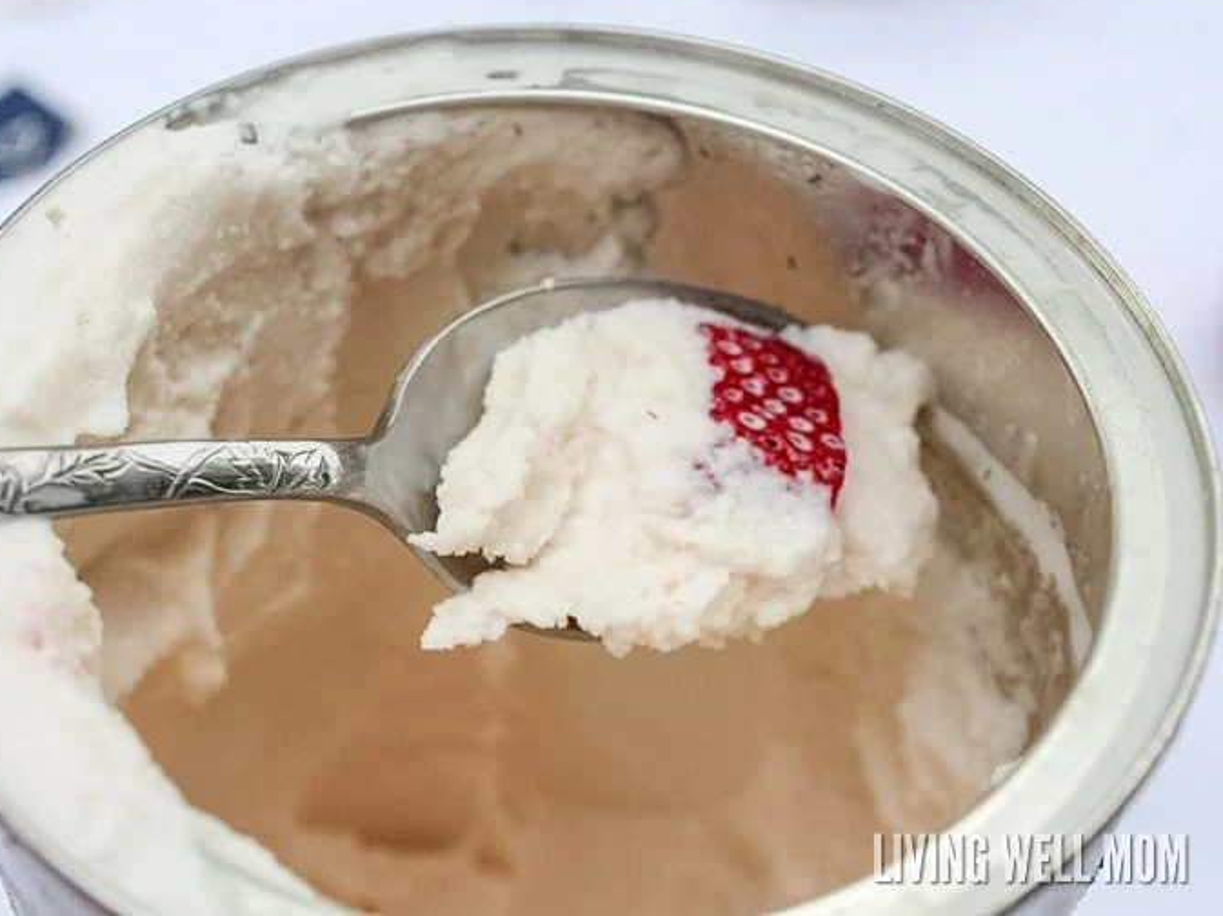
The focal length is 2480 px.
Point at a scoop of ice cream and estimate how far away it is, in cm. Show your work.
Location: (684, 478)
Edges: (411, 537), (916, 446)
Size in the image = √((916 − 411)² + (537 − 446)²) = 513 px
Real size ≈ 5.9 cm
Depth = focal length × real size / size in the image = 2480 × 5.9 / 513 = 28.5 cm
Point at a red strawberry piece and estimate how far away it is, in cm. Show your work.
Location: (778, 404)
Edges: (713, 324), (842, 484)
Size in the image = √((842 − 713)² + (484 − 324)²) = 206 px
Real size ≈ 2.4 cm
Depth = focal length × real size / size in the image = 2480 × 2.4 / 206 = 28.9 cm
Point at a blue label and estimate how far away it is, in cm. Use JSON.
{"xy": [6, 137], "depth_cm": 39.6}
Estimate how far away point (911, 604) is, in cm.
30.0
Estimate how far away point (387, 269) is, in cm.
30.0
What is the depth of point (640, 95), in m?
0.28
